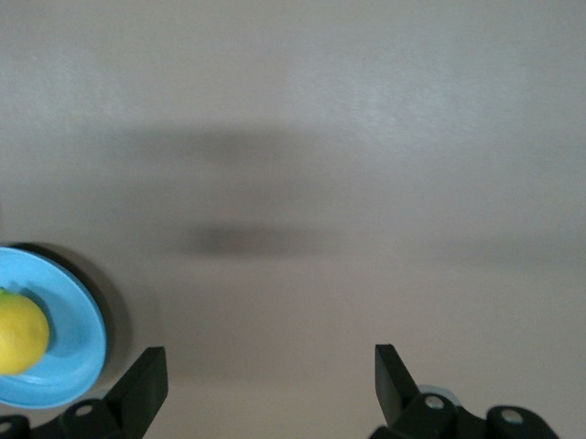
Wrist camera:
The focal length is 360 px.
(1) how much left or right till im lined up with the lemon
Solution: 10.6 in to the left
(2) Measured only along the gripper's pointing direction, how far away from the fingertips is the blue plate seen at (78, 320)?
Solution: 9.0 in
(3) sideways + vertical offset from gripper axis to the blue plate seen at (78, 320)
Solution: 9.2 in to the left, 3.2 in down
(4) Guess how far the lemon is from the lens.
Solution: 14.0 in
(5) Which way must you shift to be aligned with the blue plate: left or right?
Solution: left
